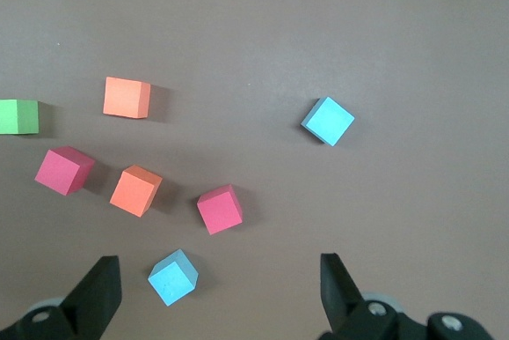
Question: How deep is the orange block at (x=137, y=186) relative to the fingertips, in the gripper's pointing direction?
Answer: 16.1 in from the fingertips.

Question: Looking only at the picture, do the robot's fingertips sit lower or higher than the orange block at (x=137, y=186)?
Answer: In the picture, the robot's fingertips appear lower than the orange block at (x=137, y=186).

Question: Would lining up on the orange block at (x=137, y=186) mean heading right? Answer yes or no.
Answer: no

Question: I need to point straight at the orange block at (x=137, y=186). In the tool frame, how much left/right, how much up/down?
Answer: Shift 6.5 in left and 3.0 in down.

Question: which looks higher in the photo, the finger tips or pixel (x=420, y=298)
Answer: The finger tips are higher in the photo.

